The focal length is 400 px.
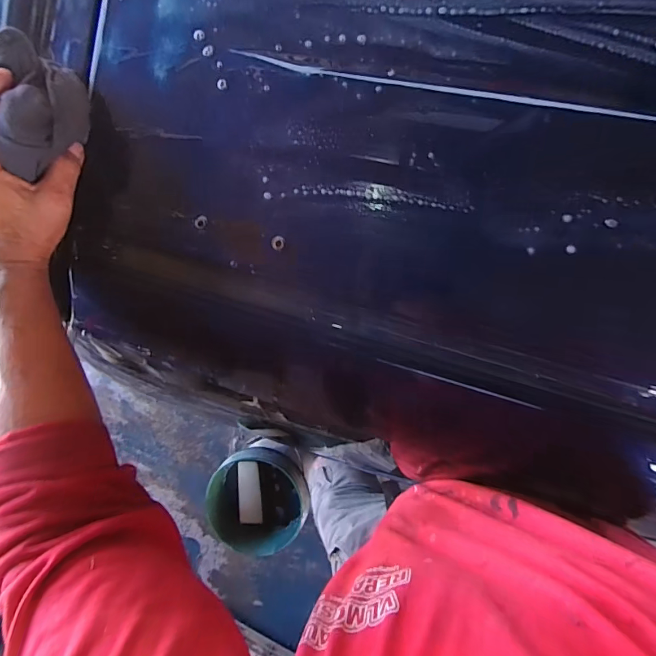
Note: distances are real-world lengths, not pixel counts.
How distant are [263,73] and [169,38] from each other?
0.10m

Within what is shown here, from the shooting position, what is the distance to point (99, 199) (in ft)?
1.43

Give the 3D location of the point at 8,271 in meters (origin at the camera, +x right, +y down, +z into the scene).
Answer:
(-0.280, -0.049, 0.352)

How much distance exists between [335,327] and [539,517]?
0.24m

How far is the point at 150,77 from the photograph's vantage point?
0.37 m

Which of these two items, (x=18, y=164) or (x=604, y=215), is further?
(x=18, y=164)

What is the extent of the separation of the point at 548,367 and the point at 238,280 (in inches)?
11.00

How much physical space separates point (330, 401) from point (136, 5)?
1.335ft

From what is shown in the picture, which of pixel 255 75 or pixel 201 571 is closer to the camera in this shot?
pixel 255 75

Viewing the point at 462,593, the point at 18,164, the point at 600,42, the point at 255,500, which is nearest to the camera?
the point at 462,593

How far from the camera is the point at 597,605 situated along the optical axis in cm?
22.8

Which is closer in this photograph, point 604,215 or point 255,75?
point 604,215

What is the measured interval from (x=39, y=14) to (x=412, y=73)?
1.204 ft

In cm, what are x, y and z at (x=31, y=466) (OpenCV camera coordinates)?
(-22.2, 10.3, 30.1)

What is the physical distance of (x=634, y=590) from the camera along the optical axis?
0.769ft

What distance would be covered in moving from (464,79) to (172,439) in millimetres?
2595

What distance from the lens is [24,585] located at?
266 millimetres

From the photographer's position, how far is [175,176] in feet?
1.24

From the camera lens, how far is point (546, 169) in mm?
308

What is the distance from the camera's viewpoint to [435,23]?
0.32 m

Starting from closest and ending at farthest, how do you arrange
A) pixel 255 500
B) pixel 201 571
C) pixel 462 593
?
pixel 462 593
pixel 255 500
pixel 201 571

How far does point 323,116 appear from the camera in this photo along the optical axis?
337 millimetres

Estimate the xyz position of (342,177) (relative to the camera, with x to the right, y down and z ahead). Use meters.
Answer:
(0.013, -0.127, 0.339)
